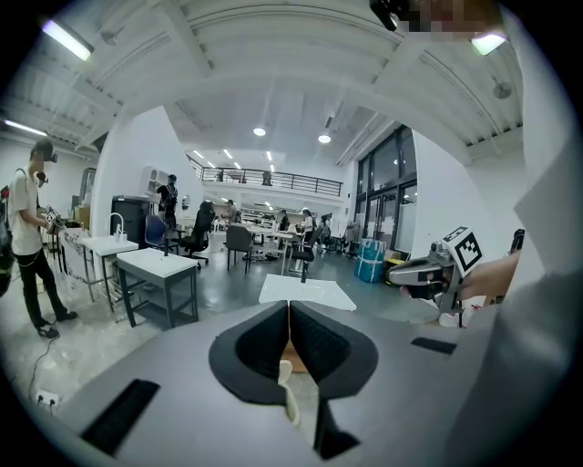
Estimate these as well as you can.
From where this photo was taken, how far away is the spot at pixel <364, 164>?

Approximately 17.3 feet.

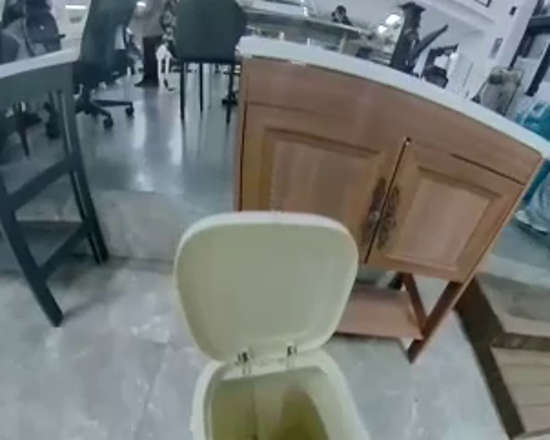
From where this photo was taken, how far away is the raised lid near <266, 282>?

Approximately 0.9 feet.

